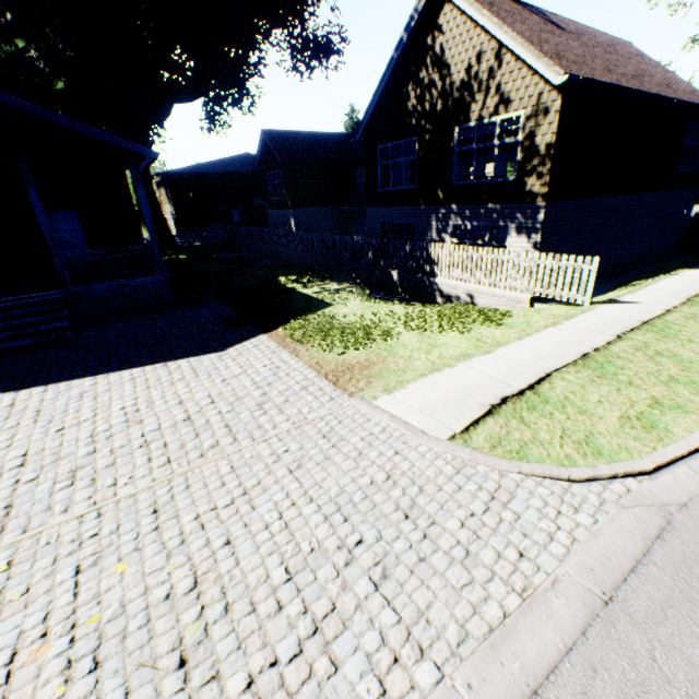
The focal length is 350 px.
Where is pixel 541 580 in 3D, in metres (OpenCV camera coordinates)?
(1.59, 1.91, 2.89)

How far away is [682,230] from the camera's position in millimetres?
19828

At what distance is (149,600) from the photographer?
2.89 metres

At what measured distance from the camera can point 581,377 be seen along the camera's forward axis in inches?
227

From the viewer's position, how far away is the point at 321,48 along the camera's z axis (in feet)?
88.2

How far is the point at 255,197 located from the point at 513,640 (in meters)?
51.6

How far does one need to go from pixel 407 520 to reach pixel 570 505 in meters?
1.68

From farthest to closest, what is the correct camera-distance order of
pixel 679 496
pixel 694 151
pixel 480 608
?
pixel 694 151, pixel 679 496, pixel 480 608

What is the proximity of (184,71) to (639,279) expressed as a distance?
104 ft

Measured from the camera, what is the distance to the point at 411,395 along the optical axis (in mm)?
5555

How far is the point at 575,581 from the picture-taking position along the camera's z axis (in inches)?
113

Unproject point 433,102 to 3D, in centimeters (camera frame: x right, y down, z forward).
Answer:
(343, -1016, 1435)

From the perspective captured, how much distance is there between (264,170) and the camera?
2967 centimetres

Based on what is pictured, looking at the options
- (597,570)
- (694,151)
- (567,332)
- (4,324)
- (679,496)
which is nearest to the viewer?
(597,570)

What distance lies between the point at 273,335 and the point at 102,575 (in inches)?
239

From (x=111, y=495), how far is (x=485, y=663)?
161 inches

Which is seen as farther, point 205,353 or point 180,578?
point 205,353

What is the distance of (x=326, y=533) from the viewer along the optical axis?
338cm

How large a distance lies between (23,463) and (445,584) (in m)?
5.50

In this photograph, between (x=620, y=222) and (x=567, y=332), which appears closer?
(x=567, y=332)

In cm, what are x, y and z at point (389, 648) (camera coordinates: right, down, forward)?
(29, 215, 251)

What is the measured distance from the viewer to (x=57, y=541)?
11.6 feet

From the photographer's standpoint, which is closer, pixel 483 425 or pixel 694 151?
pixel 483 425
